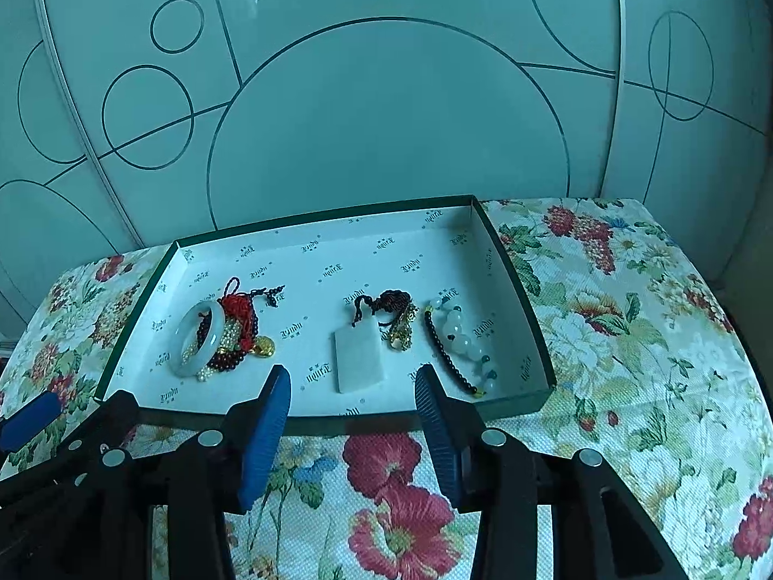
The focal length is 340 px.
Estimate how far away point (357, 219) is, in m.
0.331
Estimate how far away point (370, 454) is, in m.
0.191
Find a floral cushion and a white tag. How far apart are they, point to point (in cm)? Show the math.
Floral cushion: pixel (351, 550), depth ≈ 14.8 cm
White tag: pixel (357, 346), depth ≈ 24.7 cm
Difference across the image ≈ 10.5 cm
Depth difference = 24.7 − 14.8 = 9.9 cm
Straight-line distance = √(difference across the image² + depth difference²) = √(10.5² + 9.9²) = 14.4 cm
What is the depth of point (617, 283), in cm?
24.6
